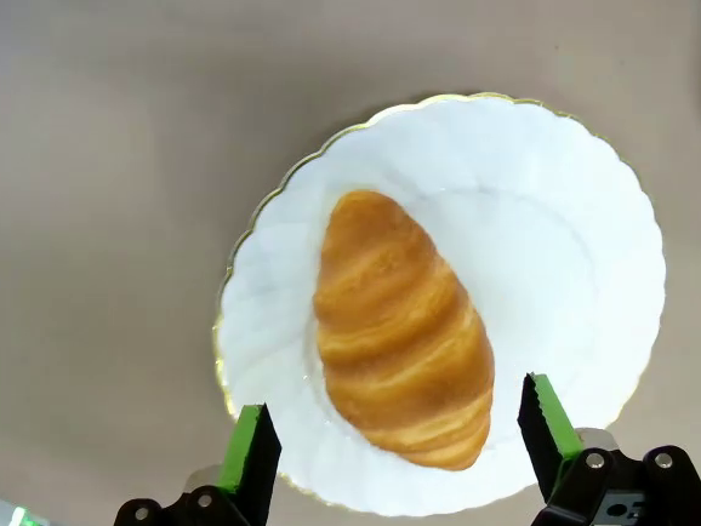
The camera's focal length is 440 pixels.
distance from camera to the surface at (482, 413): 6.8 inches.
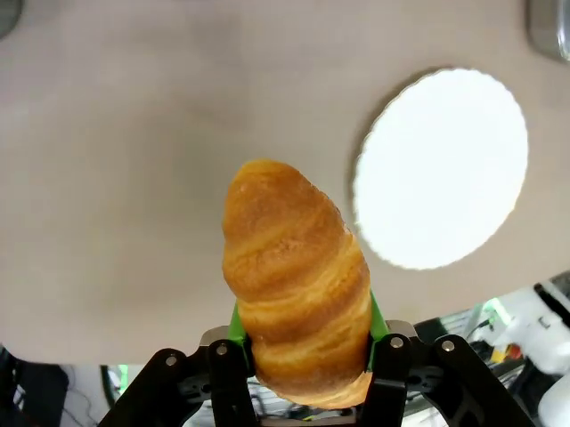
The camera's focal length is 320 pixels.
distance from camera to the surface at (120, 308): 12.5 inches.
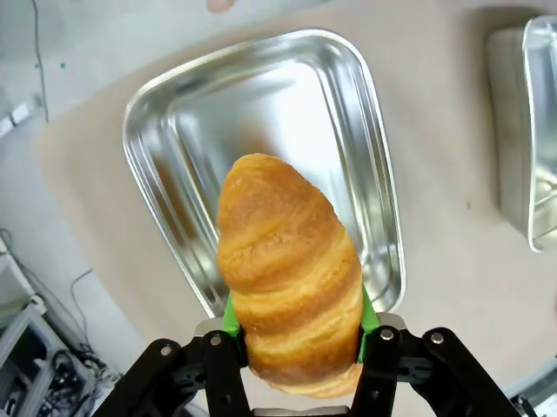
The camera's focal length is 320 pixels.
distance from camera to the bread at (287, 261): 3.8 inches.
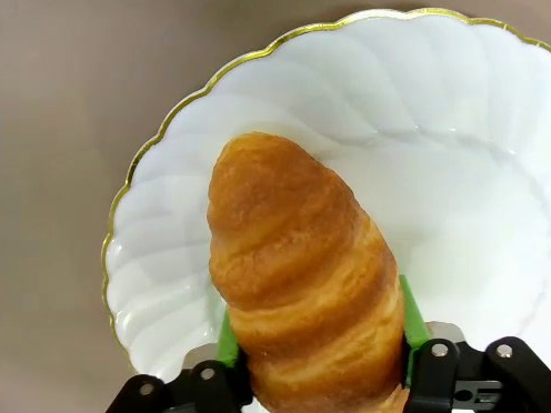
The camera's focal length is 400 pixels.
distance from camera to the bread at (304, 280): 4.0 inches.
